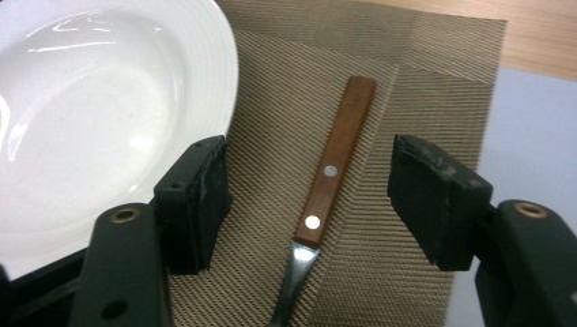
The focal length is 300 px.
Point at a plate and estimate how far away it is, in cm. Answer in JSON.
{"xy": [119, 67], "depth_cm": 19.7}
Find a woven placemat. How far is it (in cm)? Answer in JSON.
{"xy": [310, 42], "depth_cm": 19.8}
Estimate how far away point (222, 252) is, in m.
0.149
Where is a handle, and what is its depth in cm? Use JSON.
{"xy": [361, 85], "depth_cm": 16.6}
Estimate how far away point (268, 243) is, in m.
0.149
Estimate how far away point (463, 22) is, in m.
0.187
